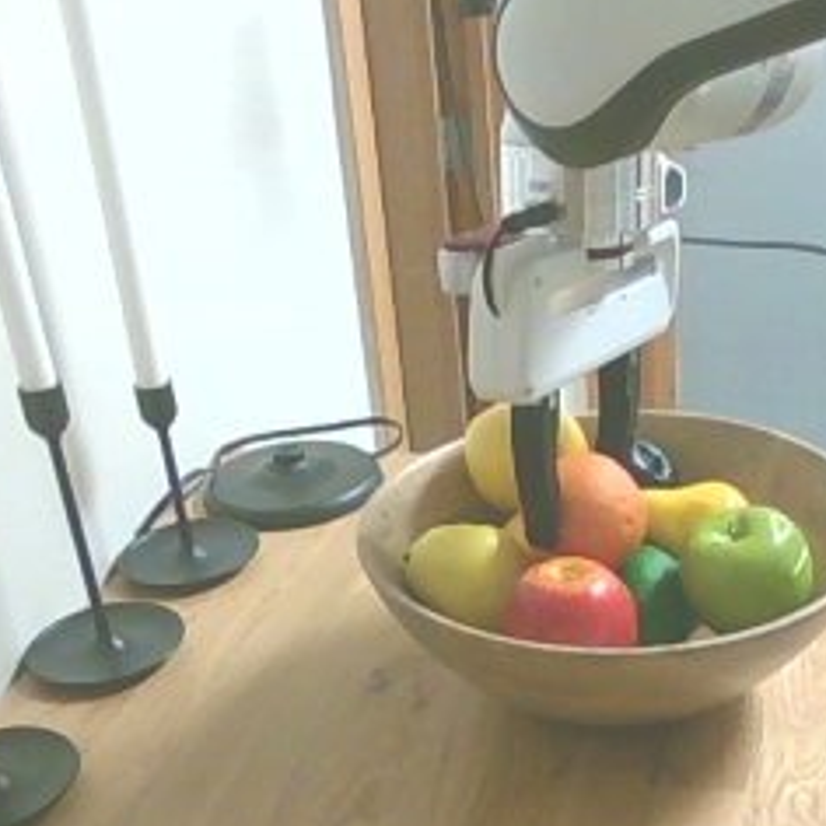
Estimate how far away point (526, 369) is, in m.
0.713
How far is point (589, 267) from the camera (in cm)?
75.5
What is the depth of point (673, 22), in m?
0.561
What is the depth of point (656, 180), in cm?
74.8
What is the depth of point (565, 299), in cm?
74.2
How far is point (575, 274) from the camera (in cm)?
74.2
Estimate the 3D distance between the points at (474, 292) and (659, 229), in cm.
14.8
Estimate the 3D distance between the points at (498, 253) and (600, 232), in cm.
6.8
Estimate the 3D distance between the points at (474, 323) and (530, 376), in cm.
4.0
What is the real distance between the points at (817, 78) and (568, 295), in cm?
16.5
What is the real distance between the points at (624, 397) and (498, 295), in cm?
16.4
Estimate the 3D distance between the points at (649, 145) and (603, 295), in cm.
16.5
